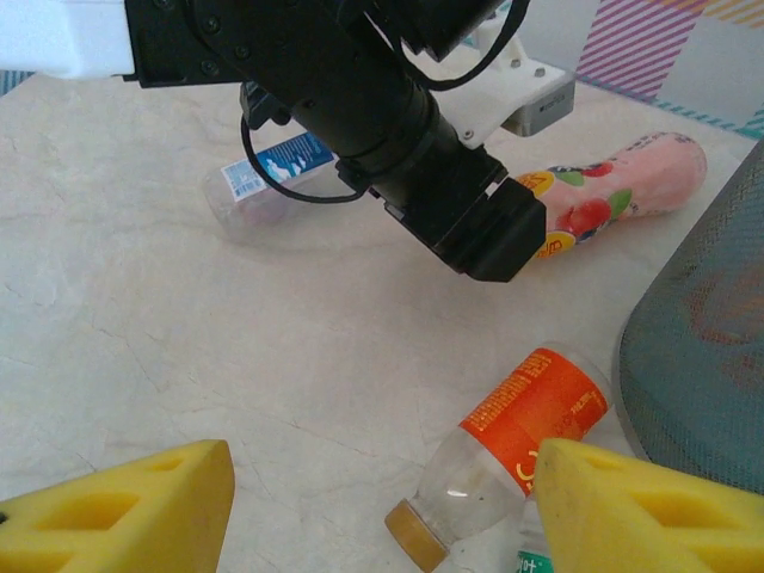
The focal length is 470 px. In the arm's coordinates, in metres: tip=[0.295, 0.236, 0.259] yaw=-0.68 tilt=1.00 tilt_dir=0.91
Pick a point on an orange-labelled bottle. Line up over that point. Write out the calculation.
Orange-labelled bottle: pixel (525, 424)
Spot straight below the gripper: (396, 532)
Gap right in the image ≈ 0.077 m
Gap up in the image ≈ 0.054 m
Image right, in the arm's axes = (cos(yaw), sin(yaw)) = (cos(-0.68), sin(-0.68)) = (0.778, -0.629)
Image up, in the arm's axes = (-sin(yaw), cos(yaw)) = (0.629, 0.778)
Move = gap right × image right + gap up × image up = 0.077 × (0.778, -0.629) + 0.054 × (0.629, 0.778) = (0.094, -0.006) m
New position = tip + move = (0.295, 0.236) + (0.094, -0.006) = (0.389, 0.230) m
Distance to move = √(0.094² + (-0.006)²) = 0.094 m
Lined up to begin with (within 0.02 m)? 0.094 ≥ 0.02, so no
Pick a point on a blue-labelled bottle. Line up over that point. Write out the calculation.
Blue-labelled bottle: pixel (247, 205)
Spot straight below the gripper: (396, 532)
Gap right in the image ≈ -0.118 m
Gap up in the image ≈ 0.241 m
Image right, in the arm's axes = (cos(yaw), sin(yaw)) = (cos(-0.68), sin(-0.68)) = (0.778, -0.629)
Image up, in the arm's axes = (-sin(yaw), cos(yaw)) = (0.629, 0.778)
Move = gap right × image right + gap up × image up = -0.118 × (0.778, -0.629) + 0.241 × (0.629, 0.778) = (0.060, 0.262) m
New position = tip + move = (0.295, 0.236) + (0.060, 0.262) = (0.355, 0.498) m
Distance to move = √(0.060² + 0.262²) = 0.269 m
Lined up to begin with (within 0.02 m)? 0.269 ≥ 0.02, so no
